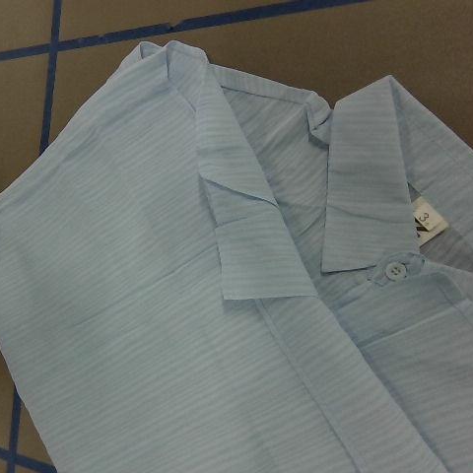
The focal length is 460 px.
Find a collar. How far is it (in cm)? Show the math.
Position in the image: (369, 204)
Edges: (348, 96), (371, 265)
Apparent size = sqrt((371 - 348)**2 + (265 - 96)**2) = 171 px
Actual size ~ 11.9 cm
Distance from the camera = focal length * actual size / apparent size = 460 * 11.9 / 171 = 32.0 cm
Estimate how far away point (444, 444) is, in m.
0.282
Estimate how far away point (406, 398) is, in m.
0.292
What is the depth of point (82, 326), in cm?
39.5
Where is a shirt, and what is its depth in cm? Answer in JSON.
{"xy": [198, 305], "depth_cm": 35.7}
